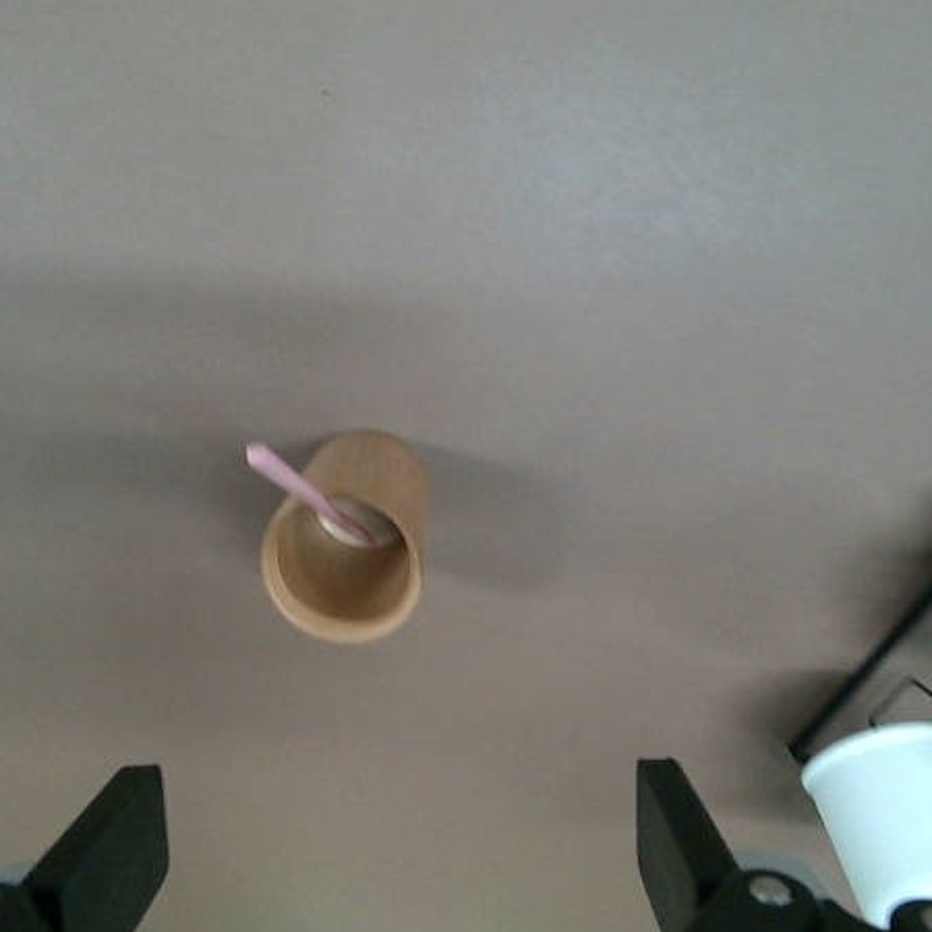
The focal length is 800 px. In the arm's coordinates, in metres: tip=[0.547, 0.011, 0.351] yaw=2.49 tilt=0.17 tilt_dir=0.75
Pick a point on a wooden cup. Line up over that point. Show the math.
Wooden cup: pixel (348, 593)
Where the gripper would land: (449, 415)
Error right in the image ≈ -0.055 m
Error up in the image ≈ -0.085 m
Image right, in the arm's axes = (cos(yaw), sin(yaw)) = (cos(2.49), sin(2.49)) = (-0.795, 0.606)
Image up, in the arm's axes = (-sin(yaw), cos(yaw)) = (-0.606, -0.795)
Move = error right * image right + error up * image up = -0.055 * (-0.795, 0.606) + (-0.085) * (-0.606, -0.795) = (0.095, 0.034) m
Goal = tip + move = (0.547, 0.011) + (0.095, 0.034) = (0.642, 0.045) m
Distance to move = sqrt(0.095^2 + 0.034^2) = 0.101 m
Lined up already (within 0.02 m)? 0.101 >= 0.02, so no
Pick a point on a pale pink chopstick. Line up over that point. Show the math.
Pale pink chopstick: pixel (259, 454)
Where the gripper would land: (449, 415)
Error right in the image ≈ -0.073 m
Error up in the image ≈ 0.021 m, after correcting for the viewing angle (in raw pixels, the point is below the landing spot)
Image right, in the arm's axes = (cos(yaw), sin(yaw)) = (cos(2.49), sin(2.49)) = (-0.795, 0.606)
Image up, in the arm's axes = (-sin(yaw), cos(yaw)) = (-0.606, -0.795)
Move = error right * image right + error up * image up = -0.073 * (-0.795, 0.606) + 0.021 * (-0.606, -0.795) = (0.045, -0.061) m
Goal = tip + move = (0.547, 0.011) + (0.045, -0.061) = (0.592, -0.050) m
Distance to move = sqrt(0.045^2 + (-0.061)^2) = 0.076 m
Lined up already (within 0.02 m)? 0.076 >= 0.02, so no
